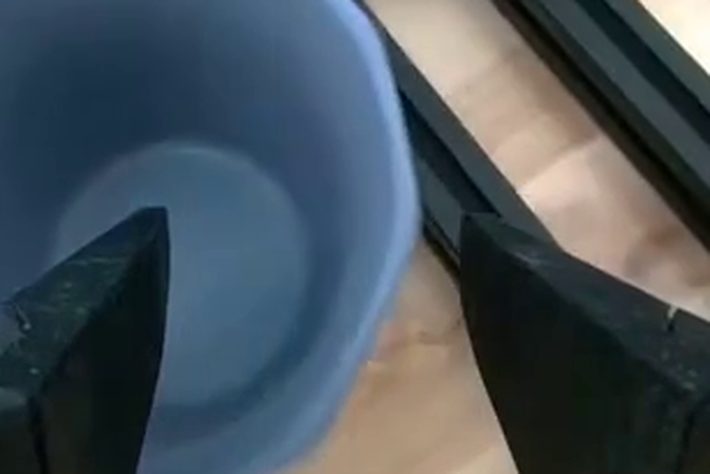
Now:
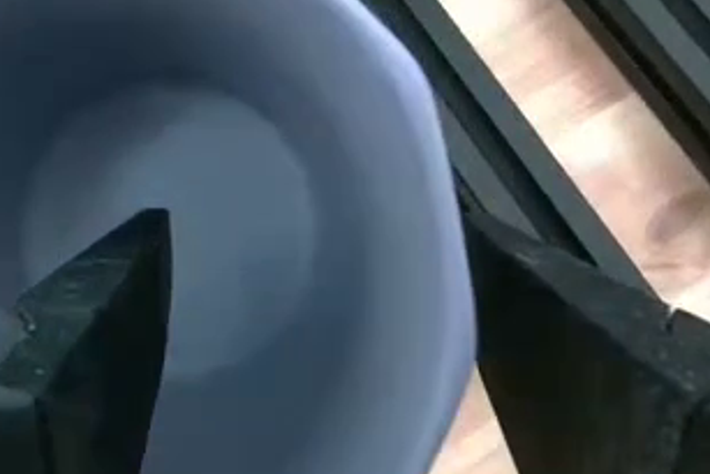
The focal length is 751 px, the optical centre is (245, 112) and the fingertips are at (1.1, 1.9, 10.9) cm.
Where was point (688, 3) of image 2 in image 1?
[643, 48]
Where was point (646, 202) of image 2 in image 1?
[619, 238]
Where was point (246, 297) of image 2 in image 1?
[241, 334]
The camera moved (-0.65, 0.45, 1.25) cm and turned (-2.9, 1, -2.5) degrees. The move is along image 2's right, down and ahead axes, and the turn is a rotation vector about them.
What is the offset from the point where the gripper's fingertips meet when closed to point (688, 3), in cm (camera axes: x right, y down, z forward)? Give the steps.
Same point in image 1: (643, 48)
Lens distortion: small
With the camera's turn undone = (643, 48) rotated by (2.9, -1, 2.5) degrees = (632, 27)
Parallax in x = 632 − 688 = -56 px
Pixels from centre = 632 − 245 = 387 px
Depth = (focal length × move right − pixels from centre × move ahead) ÷ parallax = (751 × (-0.65) − 387 × 1.25) ÷ (-56) = (-488.15 − 483.75) ÷ (-56) = -971.9 ÷ (-56) = 17.4 cm
Right of the camera = (x − centre x) × depth ÷ focal length = (688 − 245) × 17.4 ÷ 751 = 10.3 cm
Down from the camera = (y − centre y) × depth ÷ focal length = (3 − 112) × 17.4 ÷ 751 = -2.5 cm
From the fingertips = (right, down, depth) − fingertips = (10.3, -2.5, 17.4) − (1.1, 1.9, 10.9) = (9.2, -4.4, 6.5) cm
Between the fingers? no
